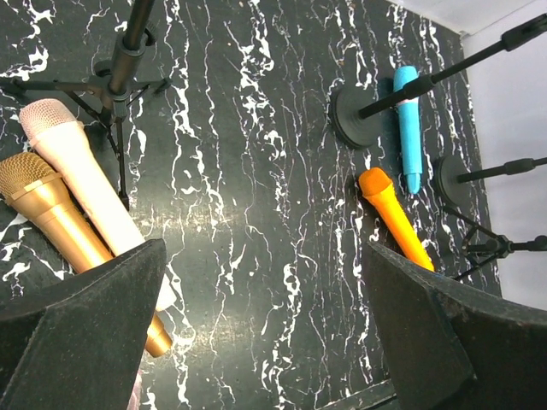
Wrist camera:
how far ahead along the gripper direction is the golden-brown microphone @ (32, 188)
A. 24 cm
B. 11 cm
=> B.
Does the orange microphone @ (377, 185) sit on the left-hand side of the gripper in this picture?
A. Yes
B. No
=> B.
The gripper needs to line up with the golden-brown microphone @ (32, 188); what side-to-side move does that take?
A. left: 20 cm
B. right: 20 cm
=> A.
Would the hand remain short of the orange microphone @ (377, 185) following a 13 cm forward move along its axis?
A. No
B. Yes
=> B.
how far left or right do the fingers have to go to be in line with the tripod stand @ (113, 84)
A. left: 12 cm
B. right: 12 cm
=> A.
